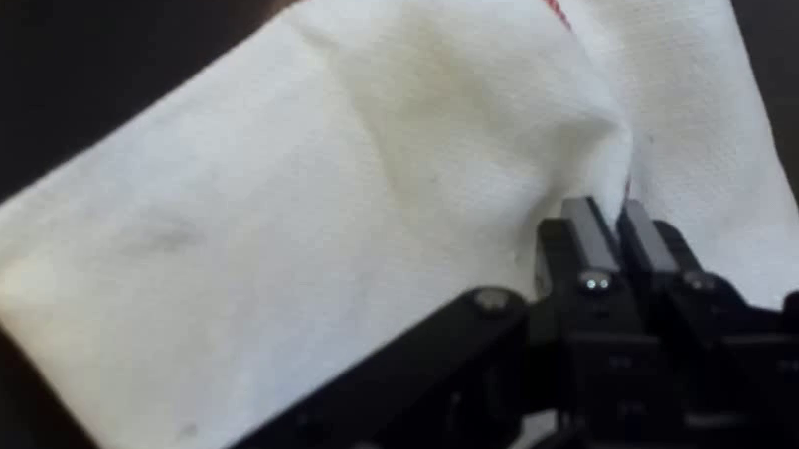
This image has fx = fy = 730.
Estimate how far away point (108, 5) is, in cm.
15.8
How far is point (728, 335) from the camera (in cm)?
11.0
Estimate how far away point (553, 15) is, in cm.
16.7
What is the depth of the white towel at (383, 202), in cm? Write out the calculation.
Real span ≈ 17.3 cm
Edges: (13, 338), (750, 69)
Span in pixels = √((750 - 13)² + (338 - 69)²) = 785 px
Depth = focal length · real span / span in pixels = 730 · 17.3 / 785 = 16.1 cm
